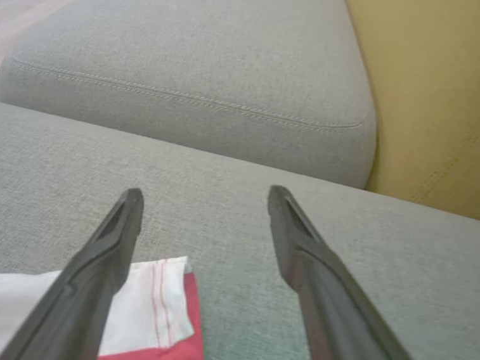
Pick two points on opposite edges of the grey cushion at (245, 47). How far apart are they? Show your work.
True size ≈ 49.4 cm
Edge pixels: (69, 5), (366, 77)
Size in pixels = √((366 − 69)² + (77 − 5)²) = 306 px
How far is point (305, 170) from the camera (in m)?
0.398
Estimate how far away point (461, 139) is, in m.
0.307
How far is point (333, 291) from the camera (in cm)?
6.8
